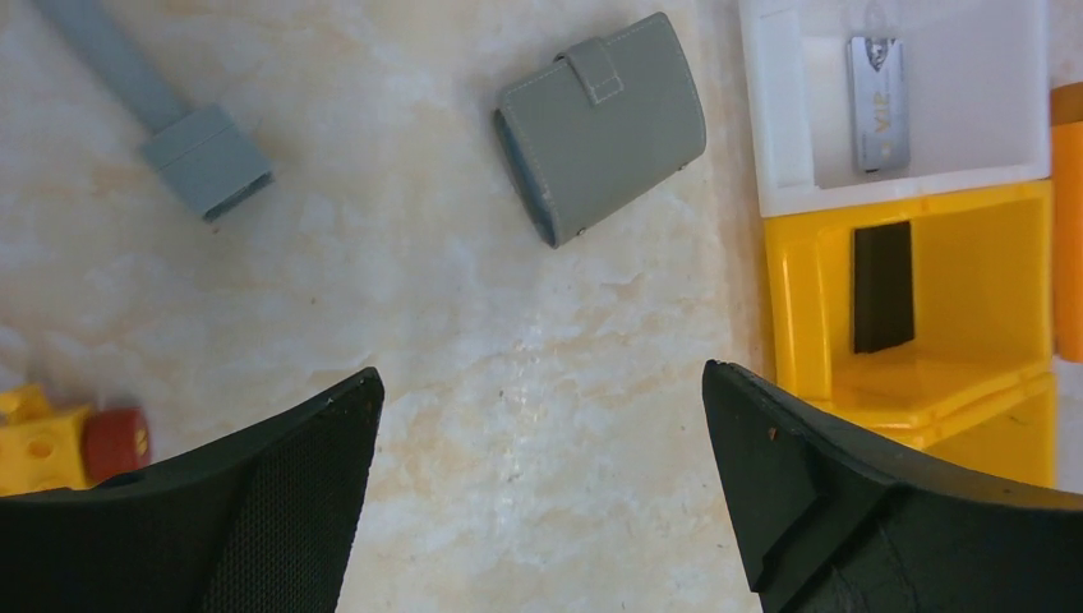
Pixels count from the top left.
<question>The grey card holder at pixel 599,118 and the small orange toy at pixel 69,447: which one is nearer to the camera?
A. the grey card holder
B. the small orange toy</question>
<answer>B. the small orange toy</answer>
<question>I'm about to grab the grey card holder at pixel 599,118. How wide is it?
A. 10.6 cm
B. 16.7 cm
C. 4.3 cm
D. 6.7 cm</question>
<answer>A. 10.6 cm</answer>
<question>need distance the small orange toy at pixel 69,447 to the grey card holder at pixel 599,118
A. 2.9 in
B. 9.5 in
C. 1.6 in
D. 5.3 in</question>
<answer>B. 9.5 in</answer>
